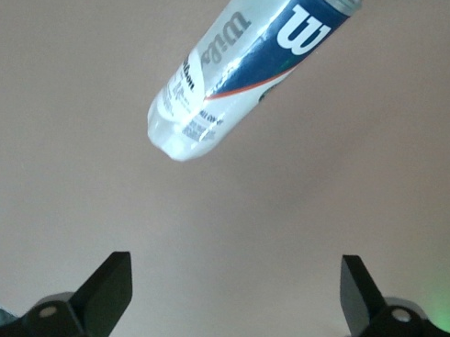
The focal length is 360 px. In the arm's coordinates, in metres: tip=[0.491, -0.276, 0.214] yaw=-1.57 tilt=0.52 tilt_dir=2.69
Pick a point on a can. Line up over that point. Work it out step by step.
Can: at (294, 1)
Where the gripper would land: (302, 87)
Error right in the image ≈ 0.001 m
Error up in the image ≈ 0.095 m
Image right, in the arm's axes = (cos(yaw), sin(yaw)) = (cos(-1.57), sin(-1.57)) = (0.001, -1.000)
Image up, in the arm's axes = (-sin(yaw), cos(yaw)) = (1.000, 0.001)
Move = error right · image right + error up · image up = 0.001 · (0.001, -1.000) + 0.095 · (1.000, 0.001) = (0.095, -0.001) m
Goal = tip + move = (0.491, -0.276) + (0.095, -0.001) = (0.586, -0.277) m
Distance to move = √(0.095² + (-0.001)²) = 0.095 m
Lined up already (within 0.02 m)? 0.095 ≥ 0.02, so no
